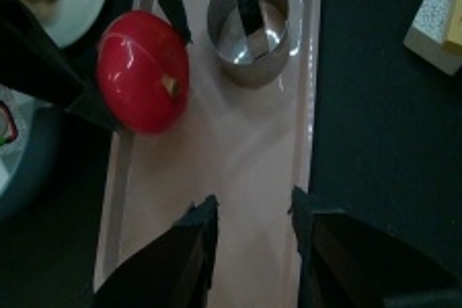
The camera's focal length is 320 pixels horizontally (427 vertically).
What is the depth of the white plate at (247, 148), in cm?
25.5
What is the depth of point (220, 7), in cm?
24.4
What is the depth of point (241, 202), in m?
0.239
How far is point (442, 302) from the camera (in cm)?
7.1
